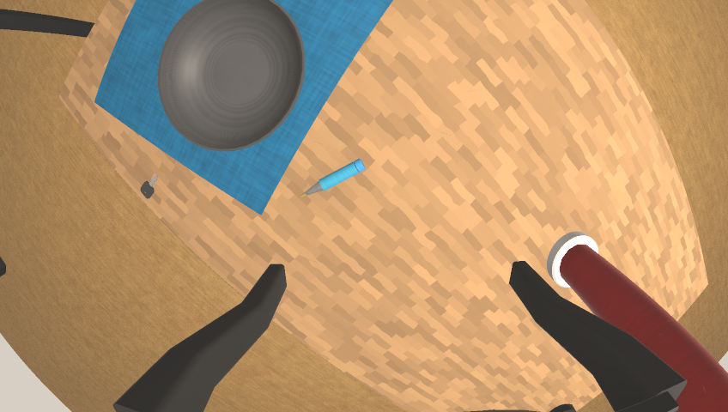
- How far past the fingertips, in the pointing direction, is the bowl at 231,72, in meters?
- Approximately 0.307 m.
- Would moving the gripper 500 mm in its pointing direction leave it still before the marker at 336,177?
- nope
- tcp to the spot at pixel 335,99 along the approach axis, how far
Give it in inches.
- 12.3 in more.
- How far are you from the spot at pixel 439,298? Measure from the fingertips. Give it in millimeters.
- Looks like 388 mm.
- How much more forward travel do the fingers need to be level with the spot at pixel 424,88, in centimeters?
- Roughly 31.2 cm ahead of the tips.
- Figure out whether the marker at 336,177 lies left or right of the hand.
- Left for the marker at 336,177.
